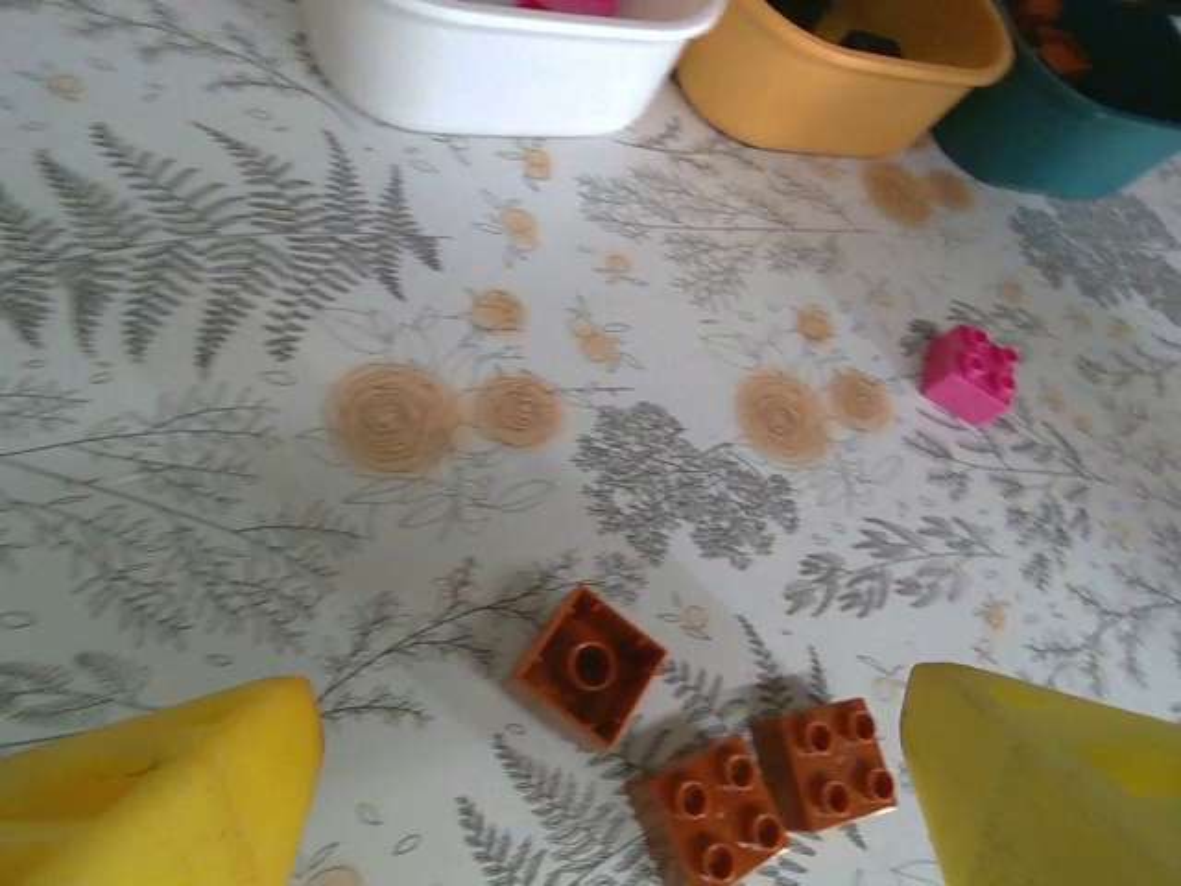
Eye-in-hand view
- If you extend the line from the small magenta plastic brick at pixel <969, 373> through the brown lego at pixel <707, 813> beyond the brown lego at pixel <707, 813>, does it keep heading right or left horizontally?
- left
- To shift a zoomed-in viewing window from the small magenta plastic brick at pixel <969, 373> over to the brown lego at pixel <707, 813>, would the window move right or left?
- left
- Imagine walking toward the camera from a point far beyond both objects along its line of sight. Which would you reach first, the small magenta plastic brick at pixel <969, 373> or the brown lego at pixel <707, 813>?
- the small magenta plastic brick
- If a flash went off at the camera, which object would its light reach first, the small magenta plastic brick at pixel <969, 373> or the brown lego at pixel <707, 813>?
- the brown lego
